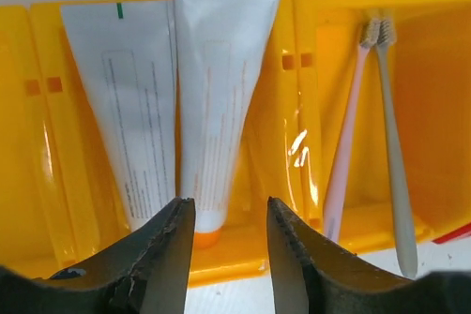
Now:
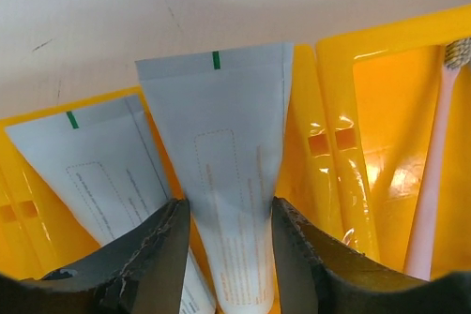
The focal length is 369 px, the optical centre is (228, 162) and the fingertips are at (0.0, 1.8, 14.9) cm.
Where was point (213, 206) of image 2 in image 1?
[206, 103]
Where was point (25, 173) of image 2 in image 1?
[59, 52]
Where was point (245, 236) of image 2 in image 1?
[224, 136]
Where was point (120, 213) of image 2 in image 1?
[133, 100]
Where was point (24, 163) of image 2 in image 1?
[62, 42]
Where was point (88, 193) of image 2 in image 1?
[112, 78]
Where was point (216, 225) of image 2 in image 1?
[204, 121]
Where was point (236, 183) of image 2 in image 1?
[226, 86]
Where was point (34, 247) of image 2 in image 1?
[52, 120]
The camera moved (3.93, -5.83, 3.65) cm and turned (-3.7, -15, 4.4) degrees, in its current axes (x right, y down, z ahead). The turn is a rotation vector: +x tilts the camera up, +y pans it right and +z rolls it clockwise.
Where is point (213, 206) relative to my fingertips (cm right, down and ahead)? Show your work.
Match in image 1: (206, 103)
Lens distortion: small
Corrected for the turn = (206, 103) rotated by (3.7, 15, -4.4) degrees = (298, 75)
Parallax in y = 75 - 206 = -131 px
Pixels from centre = 75 - 162 = -87 px
Depth = (focal length × move down - pixels from centre × move ahead) / parallax = (369 × (-5.83) - (-87) × 3.65) / (-131) = (-2151.27 - (-317.55)) / (-131) = -1833.72 / (-131) = 14.0 cm
Right of the camera = (x - centre x) × depth / focal length = (213 - 228) × 14.0 / 369 = -0.6 cm
Down from the camera = (y - centre y) × depth / focal length = (206 - 162) × 14.0 / 369 = 1.7 cm
Offset = (right, down, depth) - fingertips = (-0.6, 1.7, 14.0) - (0.0, 1.8, 14.9) = (-0.6, -0.1, -0.9) cm
Between the fingers? yes
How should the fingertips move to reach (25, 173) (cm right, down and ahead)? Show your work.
Match in image 1: (59, 52)
Lens distortion: small
Corrected for the turn = (59, 52) rotated by (3.7, 15, -4.4) degrees = (155, 45)
Parallax in x = 155 - 25 = 130 px
Pixels from centre = 155 - 228 = -73 px
Depth = (focal length × move right - pixels from centre × move ahead) / parallax = (369 × 3.93 - (-73) × 3.65) / 130 = (1450.17 - (-266.45)) / 130 = 1716.62 / 130 = 13.2 cm
Right of the camera = (x - centre x) × depth / focal length = (25 - 228) × 13.2 / 369 = -7.3 cm
Down from the camera = (y - centre y) × depth / focal length = (173 - 162) × 13.2 / 369 = 0.4 cm
Offset = (right, down, depth) - fingertips = (-7.3, 0.4, 13.2) - (0.0, 1.8, 14.9) = (-7.3, -1.4, -1.7) cm
Between the fingers? no
